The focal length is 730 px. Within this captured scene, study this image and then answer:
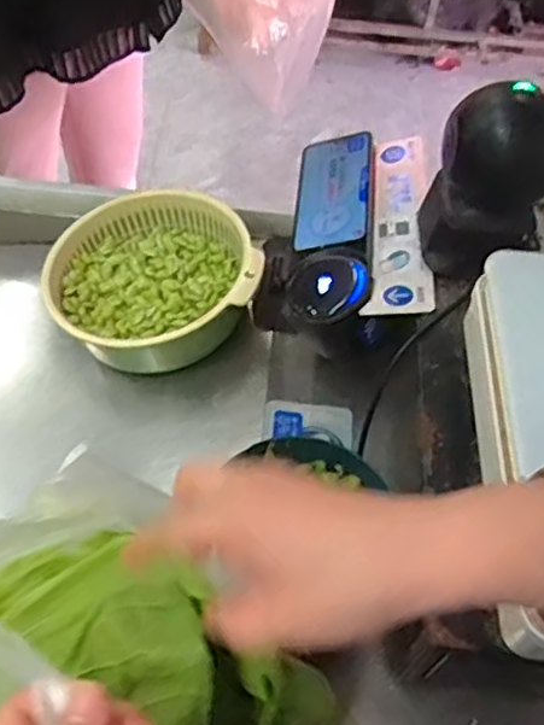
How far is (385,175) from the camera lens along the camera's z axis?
0.732m

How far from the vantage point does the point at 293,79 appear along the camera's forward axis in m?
1.039

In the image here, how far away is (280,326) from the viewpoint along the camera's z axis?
2.427 ft

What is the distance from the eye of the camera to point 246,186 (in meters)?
2.282

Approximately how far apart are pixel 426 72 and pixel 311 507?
2.738 metres

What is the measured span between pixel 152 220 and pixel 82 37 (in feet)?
1.272

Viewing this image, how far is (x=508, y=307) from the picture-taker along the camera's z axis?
562mm

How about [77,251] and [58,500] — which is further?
[77,251]

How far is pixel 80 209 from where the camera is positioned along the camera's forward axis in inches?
31.81

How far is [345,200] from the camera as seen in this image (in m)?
0.696

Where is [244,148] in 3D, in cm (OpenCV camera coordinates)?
(-8.7, -66.8, 225.6)

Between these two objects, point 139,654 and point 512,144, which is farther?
point 512,144

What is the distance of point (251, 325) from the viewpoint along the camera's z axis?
2.407ft

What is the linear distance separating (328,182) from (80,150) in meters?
0.812

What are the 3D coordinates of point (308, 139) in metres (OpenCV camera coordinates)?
(0.117, -0.722, 2.333)

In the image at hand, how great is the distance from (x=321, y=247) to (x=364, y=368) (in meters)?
0.118

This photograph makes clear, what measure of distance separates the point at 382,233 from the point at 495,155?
150 millimetres

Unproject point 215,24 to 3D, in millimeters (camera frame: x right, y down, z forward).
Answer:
(-74, -442, 937)

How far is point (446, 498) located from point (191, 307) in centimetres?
46.2

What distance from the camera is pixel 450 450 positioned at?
539 mm

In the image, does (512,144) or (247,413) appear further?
(247,413)

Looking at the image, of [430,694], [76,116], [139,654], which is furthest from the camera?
[76,116]

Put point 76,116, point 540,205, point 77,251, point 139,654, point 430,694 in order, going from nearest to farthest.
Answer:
point 139,654
point 430,694
point 540,205
point 77,251
point 76,116
